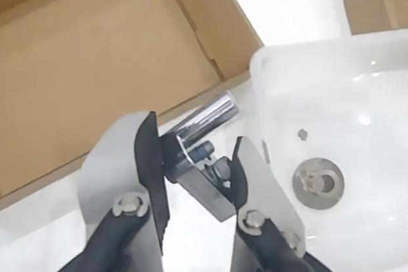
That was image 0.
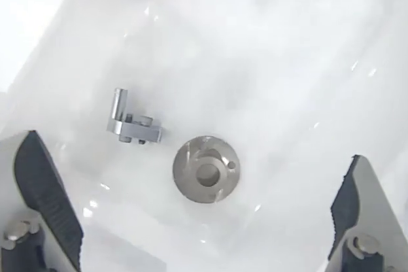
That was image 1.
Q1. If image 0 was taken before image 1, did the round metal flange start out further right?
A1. yes

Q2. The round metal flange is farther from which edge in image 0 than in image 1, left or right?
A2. left

